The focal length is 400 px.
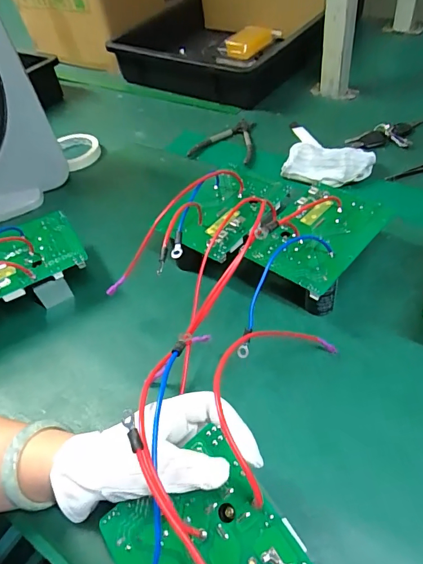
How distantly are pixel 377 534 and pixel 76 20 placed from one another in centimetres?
104.7

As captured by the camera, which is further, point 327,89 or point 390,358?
point 327,89

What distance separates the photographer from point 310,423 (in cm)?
36.6

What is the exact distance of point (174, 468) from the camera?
252mm

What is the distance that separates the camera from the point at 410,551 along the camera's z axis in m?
0.279

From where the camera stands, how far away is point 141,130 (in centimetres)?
75.1

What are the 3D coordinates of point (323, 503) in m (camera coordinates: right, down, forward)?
(0.093, 0.184, 0.313)

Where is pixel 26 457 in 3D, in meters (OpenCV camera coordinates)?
(-0.144, 0.138, 0.310)

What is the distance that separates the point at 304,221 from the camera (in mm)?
470

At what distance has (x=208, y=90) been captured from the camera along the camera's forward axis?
0.796 meters

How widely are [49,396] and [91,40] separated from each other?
81.7 centimetres

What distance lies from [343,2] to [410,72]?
0.216m

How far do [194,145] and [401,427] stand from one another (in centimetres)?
53.6

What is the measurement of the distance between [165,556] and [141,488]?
4.8 centimetres

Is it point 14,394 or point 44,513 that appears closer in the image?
point 44,513

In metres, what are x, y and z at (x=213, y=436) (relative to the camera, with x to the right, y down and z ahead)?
(0.001, 0.109, 0.273)

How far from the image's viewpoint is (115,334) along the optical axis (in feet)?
1.503

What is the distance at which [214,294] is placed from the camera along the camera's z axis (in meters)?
0.386

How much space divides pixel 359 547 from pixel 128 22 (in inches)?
41.12

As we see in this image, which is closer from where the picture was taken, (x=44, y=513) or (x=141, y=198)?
(x=44, y=513)

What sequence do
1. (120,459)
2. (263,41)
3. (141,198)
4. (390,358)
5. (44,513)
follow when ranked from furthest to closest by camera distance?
(263,41)
(141,198)
(390,358)
(44,513)
(120,459)

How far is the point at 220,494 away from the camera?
0.255 meters

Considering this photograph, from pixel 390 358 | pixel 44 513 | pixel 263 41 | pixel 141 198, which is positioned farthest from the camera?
pixel 263 41
